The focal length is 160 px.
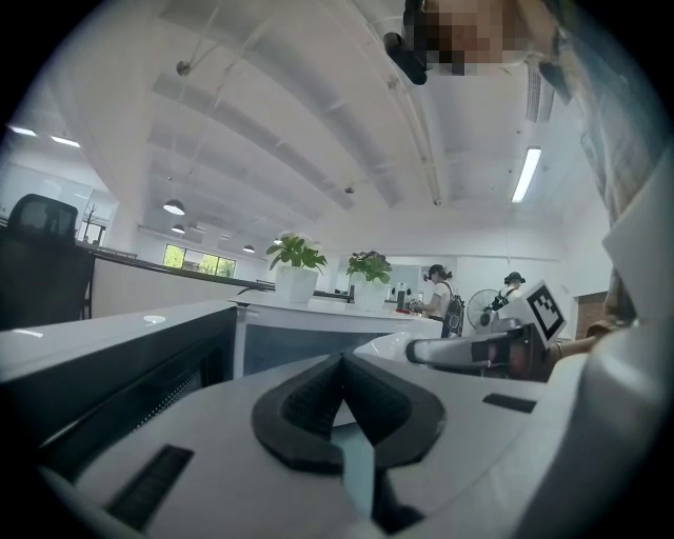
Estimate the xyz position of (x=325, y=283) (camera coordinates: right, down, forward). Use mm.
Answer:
(-397, 375, 4770)

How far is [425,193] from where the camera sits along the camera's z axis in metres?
3.139

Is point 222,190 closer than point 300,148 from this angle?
No

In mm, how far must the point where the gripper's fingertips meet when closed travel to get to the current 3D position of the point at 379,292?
259

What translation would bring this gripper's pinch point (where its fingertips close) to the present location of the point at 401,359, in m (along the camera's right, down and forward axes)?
(0.060, 0.043, 0.043)

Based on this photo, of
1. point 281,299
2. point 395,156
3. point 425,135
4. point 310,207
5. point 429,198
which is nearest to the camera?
point 281,299

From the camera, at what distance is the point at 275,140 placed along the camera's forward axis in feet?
7.921

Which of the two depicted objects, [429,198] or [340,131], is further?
[429,198]

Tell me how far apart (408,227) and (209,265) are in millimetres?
6715

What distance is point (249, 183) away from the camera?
3391mm

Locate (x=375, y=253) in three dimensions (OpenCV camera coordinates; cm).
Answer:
(8.6, -4.3, 36.8)

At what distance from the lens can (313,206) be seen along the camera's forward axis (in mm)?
4547

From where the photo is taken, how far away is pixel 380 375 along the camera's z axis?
7.1 cm

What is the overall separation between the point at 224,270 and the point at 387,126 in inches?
252.14

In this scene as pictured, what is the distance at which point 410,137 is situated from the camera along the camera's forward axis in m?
1.800

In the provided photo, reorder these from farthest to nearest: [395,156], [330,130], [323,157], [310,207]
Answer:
[310,207] > [323,157] > [395,156] > [330,130]

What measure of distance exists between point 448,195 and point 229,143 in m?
4.762

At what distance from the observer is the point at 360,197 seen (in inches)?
151.85

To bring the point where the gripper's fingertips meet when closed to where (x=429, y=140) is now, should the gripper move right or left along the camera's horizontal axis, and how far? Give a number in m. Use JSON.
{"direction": "right", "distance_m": 1.315}

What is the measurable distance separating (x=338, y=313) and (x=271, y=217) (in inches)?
218.34

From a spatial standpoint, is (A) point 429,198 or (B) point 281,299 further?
(A) point 429,198

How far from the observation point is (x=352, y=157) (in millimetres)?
2479

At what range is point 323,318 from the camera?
0.243m

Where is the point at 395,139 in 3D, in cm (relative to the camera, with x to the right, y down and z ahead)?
(92.1, -216.1, 206.1)

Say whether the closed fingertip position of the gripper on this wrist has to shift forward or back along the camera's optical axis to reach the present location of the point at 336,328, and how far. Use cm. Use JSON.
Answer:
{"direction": "forward", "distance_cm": 14.3}

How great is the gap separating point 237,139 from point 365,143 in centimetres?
250.1
